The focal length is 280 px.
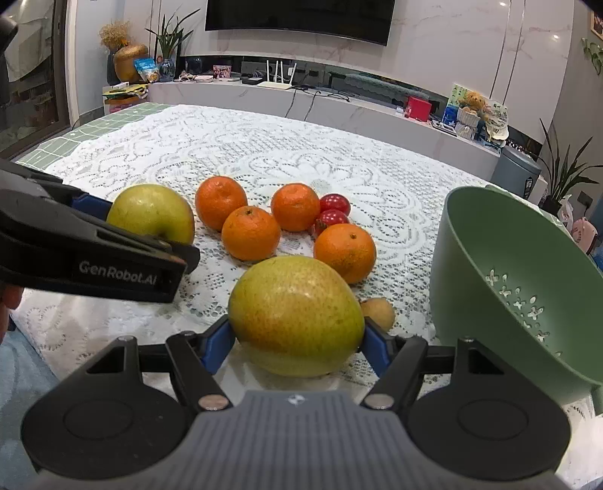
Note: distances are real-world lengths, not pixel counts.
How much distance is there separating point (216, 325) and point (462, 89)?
1844 millimetres

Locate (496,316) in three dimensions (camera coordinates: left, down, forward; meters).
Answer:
(-0.091, 0.028, 0.104)

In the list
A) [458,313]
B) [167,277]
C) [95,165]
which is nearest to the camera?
[167,277]

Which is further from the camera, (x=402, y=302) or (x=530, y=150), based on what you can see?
(x=530, y=150)

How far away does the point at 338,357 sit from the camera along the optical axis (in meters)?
0.113

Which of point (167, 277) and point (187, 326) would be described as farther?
point (187, 326)

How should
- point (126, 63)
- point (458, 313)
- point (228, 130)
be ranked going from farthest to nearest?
1. point (126, 63)
2. point (228, 130)
3. point (458, 313)

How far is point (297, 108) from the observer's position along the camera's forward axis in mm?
1472

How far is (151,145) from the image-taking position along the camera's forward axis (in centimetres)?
38.7

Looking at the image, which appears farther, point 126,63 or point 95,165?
point 126,63

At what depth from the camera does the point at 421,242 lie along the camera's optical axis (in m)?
0.270

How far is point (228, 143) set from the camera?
409 millimetres

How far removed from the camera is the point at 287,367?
0.112m

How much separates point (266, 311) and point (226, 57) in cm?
217.0

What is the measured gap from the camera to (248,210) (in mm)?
208

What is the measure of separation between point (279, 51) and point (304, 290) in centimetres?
191.6

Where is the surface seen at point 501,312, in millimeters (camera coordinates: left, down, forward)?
(-92, 26, 101)

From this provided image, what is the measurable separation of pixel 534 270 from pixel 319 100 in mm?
1491

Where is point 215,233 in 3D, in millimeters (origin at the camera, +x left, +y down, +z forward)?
(72, -18, 240)

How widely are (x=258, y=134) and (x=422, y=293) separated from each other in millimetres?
379

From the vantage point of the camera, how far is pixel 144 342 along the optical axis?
5.99 inches

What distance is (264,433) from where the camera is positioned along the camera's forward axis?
46 mm

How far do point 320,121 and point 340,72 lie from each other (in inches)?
16.83
